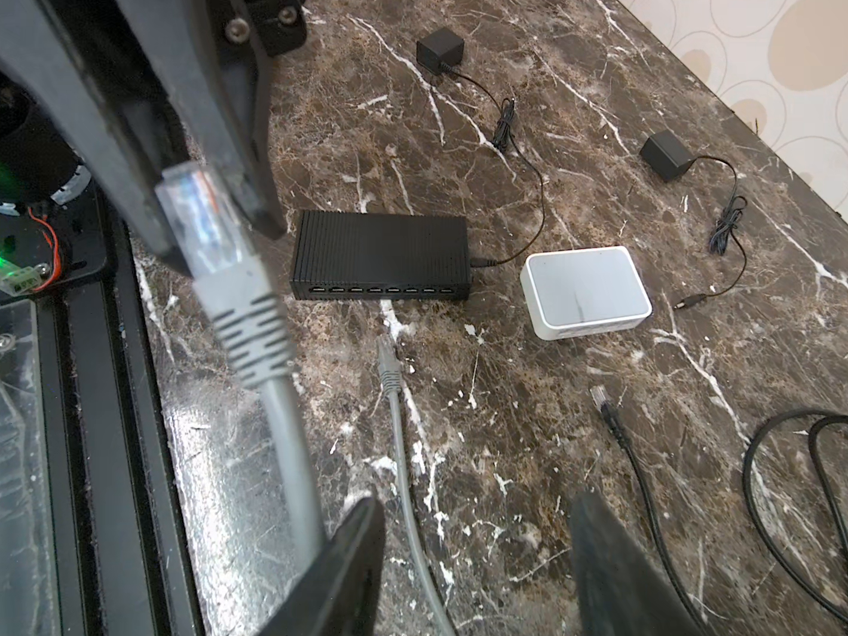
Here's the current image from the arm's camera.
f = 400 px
Q: Which half of the photo, right or left, would you crop off to get rid of the white box seen at 584,291?
A: Right.
Q: If the white box seen at 584,291 gets towed away from the middle of the image, which side goes first, left or right?
A: Right.
